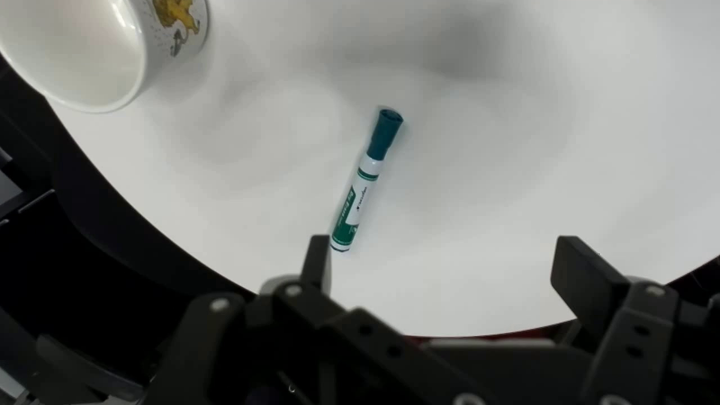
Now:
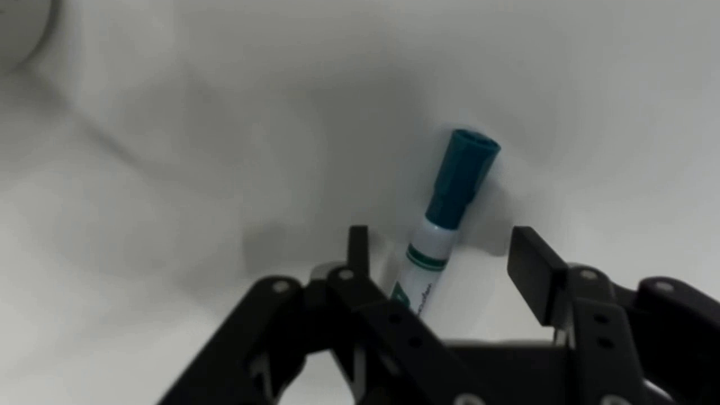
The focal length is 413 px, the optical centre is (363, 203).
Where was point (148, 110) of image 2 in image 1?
[240, 80]
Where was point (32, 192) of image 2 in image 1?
[186, 112]
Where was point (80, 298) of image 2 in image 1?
[199, 168]
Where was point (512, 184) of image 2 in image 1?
[414, 139]
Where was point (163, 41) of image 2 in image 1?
[249, 51]
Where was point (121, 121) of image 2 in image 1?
[227, 84]
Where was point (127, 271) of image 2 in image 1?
[222, 157]
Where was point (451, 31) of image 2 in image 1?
[381, 59]
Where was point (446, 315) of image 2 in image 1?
[381, 207]
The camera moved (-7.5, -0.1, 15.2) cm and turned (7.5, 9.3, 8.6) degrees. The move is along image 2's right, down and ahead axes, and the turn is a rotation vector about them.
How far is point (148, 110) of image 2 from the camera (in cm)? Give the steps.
Same point in image 1: (240, 80)
Lens distortion: small
Corrected for the turn = (240, 80) rotated by (-7.5, -9.3, -8.6) degrees = (153, 156)
Disparity in y = 156 − 110 = 46 px
Pixels from centre = 156 − 203 = -47 px
Depth = (focal length × move down − pixels from centre × move ahead) ÷ disparity = (413 × (-0.1) − (-47) × 15.2) ÷ 46 = (-41.3 − (-714.4)) ÷ 46 = 673.1 ÷ 46 = 14.6 cm
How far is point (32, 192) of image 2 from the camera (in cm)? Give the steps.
Same point in image 1: (186, 112)
Lens distortion: small
Corrected for the turn = (186, 112) rotated by (-7.5, -9.3, -8.6) degrees = (95, 196)
Disparity in x = 95 − 32 = 63 px
Pixels from centre = 95 − 363 = -268 px
Depth = (focal length × move right − pixels from centre × move ahead) ÷ disparity = (413 × (-7.5) − (-268) × 15.2) ÷ 63 = (-3097.5 − (-4073.6)) ÷ 63 = 976.1 ÷ 63 = 15.5 cm
